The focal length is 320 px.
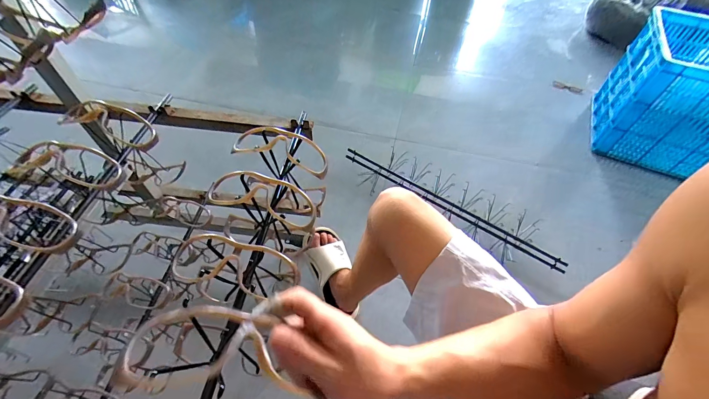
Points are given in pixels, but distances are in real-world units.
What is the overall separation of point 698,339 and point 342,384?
0.23 metres

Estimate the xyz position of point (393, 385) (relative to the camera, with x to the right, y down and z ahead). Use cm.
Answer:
(3.1, 15.0, 25.9)

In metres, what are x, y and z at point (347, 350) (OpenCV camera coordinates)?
(-0.006, 0.118, 0.251)

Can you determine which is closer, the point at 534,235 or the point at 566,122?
the point at 534,235

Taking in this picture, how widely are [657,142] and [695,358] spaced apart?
133.0 cm

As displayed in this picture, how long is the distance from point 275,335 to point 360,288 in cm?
42.3

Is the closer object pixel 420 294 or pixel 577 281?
pixel 420 294

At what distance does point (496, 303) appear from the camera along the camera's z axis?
1.357ft

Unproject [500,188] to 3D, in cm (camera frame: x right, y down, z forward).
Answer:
(46.5, -3.5, 101.9)

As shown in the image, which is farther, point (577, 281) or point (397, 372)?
point (577, 281)

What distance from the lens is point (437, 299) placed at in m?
0.43

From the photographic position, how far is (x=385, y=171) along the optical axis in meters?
1.04

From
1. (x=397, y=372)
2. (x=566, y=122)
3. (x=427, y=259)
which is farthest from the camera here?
(x=566, y=122)

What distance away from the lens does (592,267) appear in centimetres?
86.6

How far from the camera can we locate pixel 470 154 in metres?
1.18

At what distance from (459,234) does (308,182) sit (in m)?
0.60

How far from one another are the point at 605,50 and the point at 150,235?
2.44m

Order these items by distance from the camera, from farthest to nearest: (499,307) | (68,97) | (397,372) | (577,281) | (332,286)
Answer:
(577,281)
(332,286)
(68,97)
(499,307)
(397,372)

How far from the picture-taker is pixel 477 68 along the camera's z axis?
1650 millimetres

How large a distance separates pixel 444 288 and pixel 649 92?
1134 millimetres

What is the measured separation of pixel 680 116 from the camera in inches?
42.44

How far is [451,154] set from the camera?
1154mm

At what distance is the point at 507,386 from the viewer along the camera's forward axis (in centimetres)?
29.8
